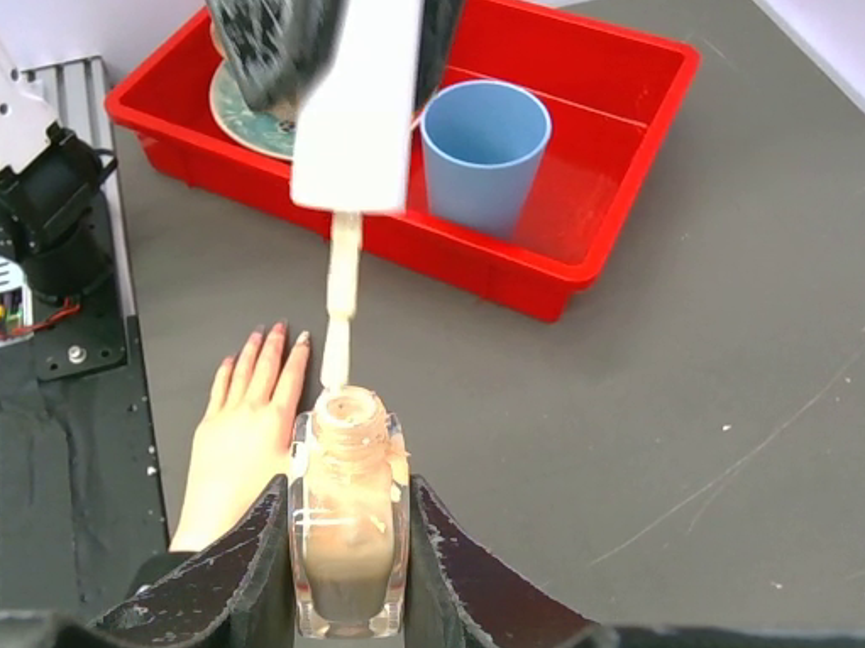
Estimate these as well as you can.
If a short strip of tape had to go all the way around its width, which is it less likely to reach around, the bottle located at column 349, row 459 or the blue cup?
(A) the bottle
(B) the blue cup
B
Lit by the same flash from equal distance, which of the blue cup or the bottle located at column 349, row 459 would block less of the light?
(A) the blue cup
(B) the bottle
B
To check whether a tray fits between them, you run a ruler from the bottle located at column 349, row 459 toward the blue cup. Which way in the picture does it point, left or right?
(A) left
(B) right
B
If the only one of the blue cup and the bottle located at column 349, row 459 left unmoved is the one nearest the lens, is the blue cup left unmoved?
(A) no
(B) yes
A
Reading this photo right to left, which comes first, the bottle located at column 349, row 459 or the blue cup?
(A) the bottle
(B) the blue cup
B
